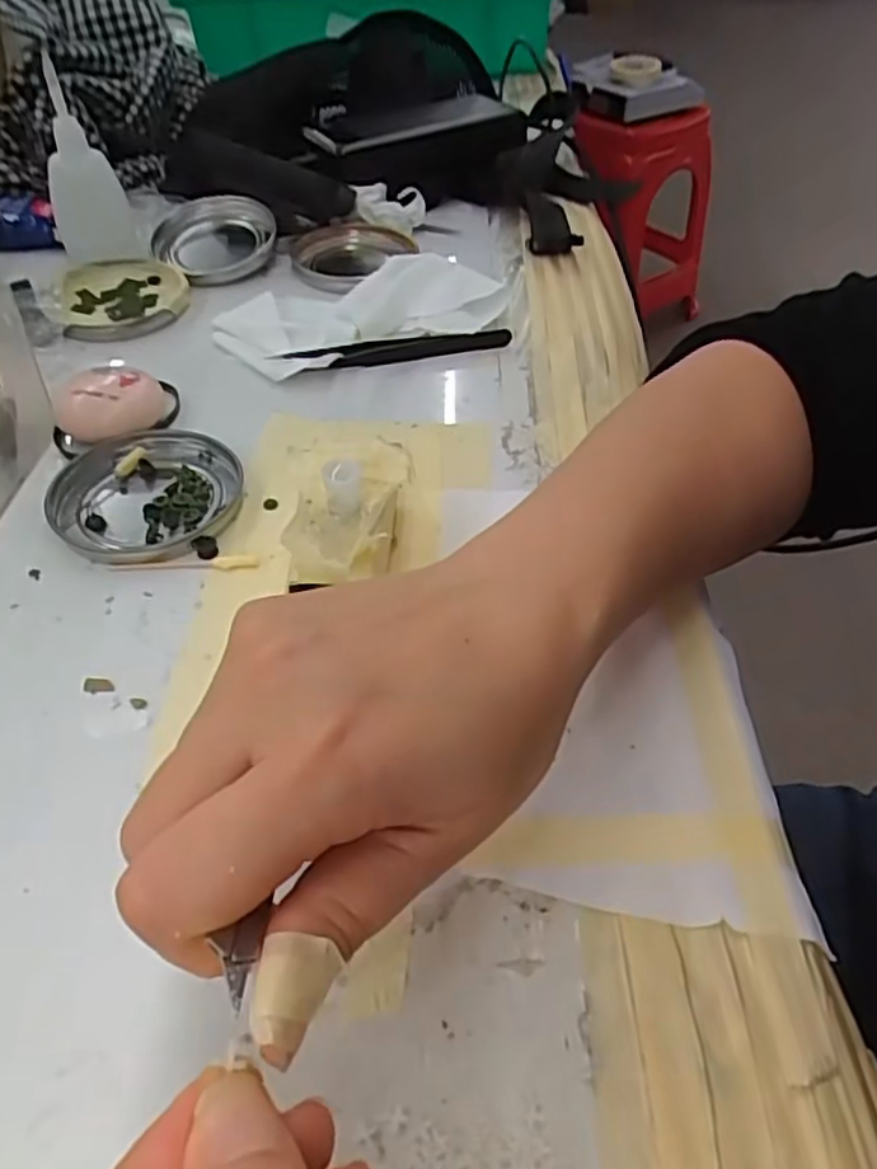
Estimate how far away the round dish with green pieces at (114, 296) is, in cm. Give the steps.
Edges: (57, 304), (190, 297)
True size ≈ 7.8 cm
Apparent size = √((190 − 57)² + (304 − 297)²) = 133 px
Focal length ≈ 790 px
Distance = focal length × true size ÷ apparent size = 790 × 7.8 ÷ 133 = 46.3 cm
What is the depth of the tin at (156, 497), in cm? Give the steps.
Edges: (45, 518), (243, 471)
True size ≈ 8.8 cm
Apparent size = √((243 − 45)² + (518 − 471)²) = 204 px
Distance = focal length × true size ÷ apparent size = 790 × 8.8 ÷ 204 = 34.1 cm
